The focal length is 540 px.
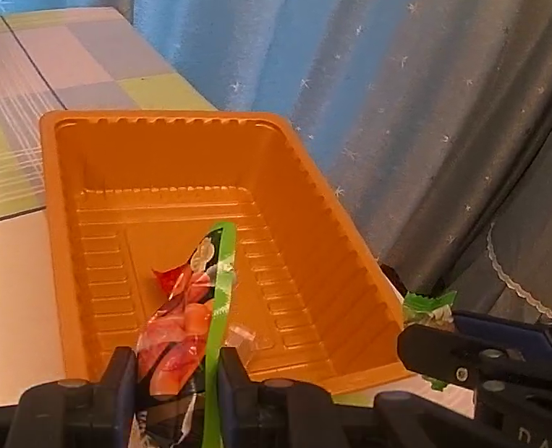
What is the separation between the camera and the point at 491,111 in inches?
49.38

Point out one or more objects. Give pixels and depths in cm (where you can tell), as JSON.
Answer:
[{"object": "orange tray", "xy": [294, 162], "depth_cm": 45.1}, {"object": "clear wrapper", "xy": [244, 339]}]

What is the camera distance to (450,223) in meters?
1.428

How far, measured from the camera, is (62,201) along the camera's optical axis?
0.332 meters

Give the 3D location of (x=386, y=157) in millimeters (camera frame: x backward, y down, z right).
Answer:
(-1226, -152, 257)

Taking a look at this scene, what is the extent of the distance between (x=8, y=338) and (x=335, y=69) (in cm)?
88.8

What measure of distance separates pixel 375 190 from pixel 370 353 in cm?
95.9

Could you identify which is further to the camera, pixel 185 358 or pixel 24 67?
pixel 24 67

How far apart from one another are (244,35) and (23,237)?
61.9 cm

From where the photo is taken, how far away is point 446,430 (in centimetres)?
8.8

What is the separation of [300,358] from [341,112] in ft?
2.781

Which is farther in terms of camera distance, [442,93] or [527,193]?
[527,193]

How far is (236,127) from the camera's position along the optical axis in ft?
1.525

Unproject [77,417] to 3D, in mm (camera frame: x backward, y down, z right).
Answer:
(-90, 36, -35)

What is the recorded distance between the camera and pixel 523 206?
3.991ft

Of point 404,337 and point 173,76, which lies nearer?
point 404,337

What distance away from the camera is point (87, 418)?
0.296 ft

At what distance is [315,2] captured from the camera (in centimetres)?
91.9
